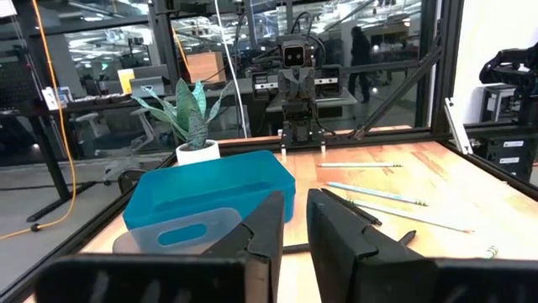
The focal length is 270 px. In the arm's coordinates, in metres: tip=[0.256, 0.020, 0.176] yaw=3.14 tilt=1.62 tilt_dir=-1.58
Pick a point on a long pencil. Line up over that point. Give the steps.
Long pencil: pixel (385, 209)
Spot straight below the gripper: below the picture
Offset right in the picture ≈ 0.156 m
Offset up in the picture ≈ 0.292 m
Picture right, in the arm's axes = (cos(yaw), sin(yaw)) = (cos(3.14), sin(3.14)) = (-1.000, 0.002)
Picture up, in the arm's axes = (-sin(yaw), cos(yaw)) = (-0.002, -1.000)
Move = offset right × picture right + offset up × picture up = 0.156 × (-1.000, 0.002) + 0.292 × (-0.002, -1.000) = (-0.157, -0.292) m
New position = tip + move = (0.256, 0.020) + (-0.157, -0.292) = (0.099, -0.272) m
Length of the move = √((-0.157)² + (-0.292)²) = 0.332 m
Lined up already (within 0.02 m)? 0.332 ≥ 0.02, so no
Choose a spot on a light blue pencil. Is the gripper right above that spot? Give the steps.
Light blue pencil: pixel (371, 192)
Spot straight below the gripper: below the picture
Offset right in the picture ≈ 0.154 m
Offset up in the picture ≈ 0.356 m
Picture right, in the arm's axes = (cos(yaw), sin(yaw)) = (cos(3.14), sin(3.14)) = (-1.000, 0.002)
Picture up, in the arm's axes = (-sin(yaw), cos(yaw)) = (-0.002, -1.000)
Move = offset right × picture right + offset up × picture up = 0.154 × (-1.000, 0.002) + 0.356 × (-0.002, -1.000) = (-0.155, -0.356) m
New position = tip + move = (0.256, 0.020) + (-0.155, -0.356) = (0.101, -0.336) m
Length of the move = √((-0.155)² + (-0.356)²) = 0.388 m
Lined up (within 0.02 m)? 0.388 ≥ 0.02, so no
